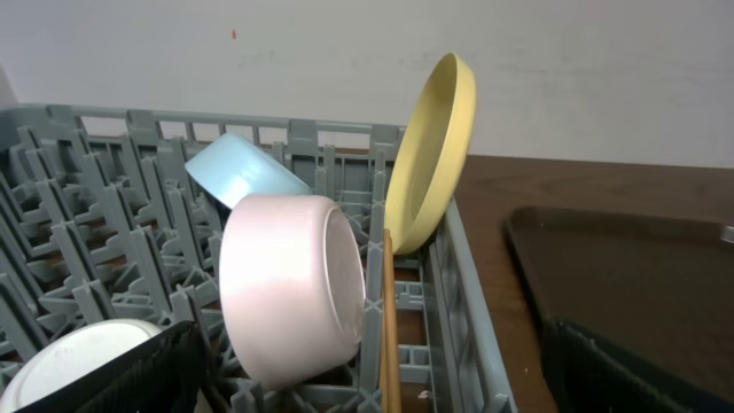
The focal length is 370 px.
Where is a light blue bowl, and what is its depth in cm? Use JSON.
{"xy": [235, 171], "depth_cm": 29.5}
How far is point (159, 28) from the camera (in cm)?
51.9
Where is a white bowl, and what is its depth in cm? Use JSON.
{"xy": [291, 280], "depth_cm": 17.7}
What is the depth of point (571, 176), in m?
0.56
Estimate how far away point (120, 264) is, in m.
0.35
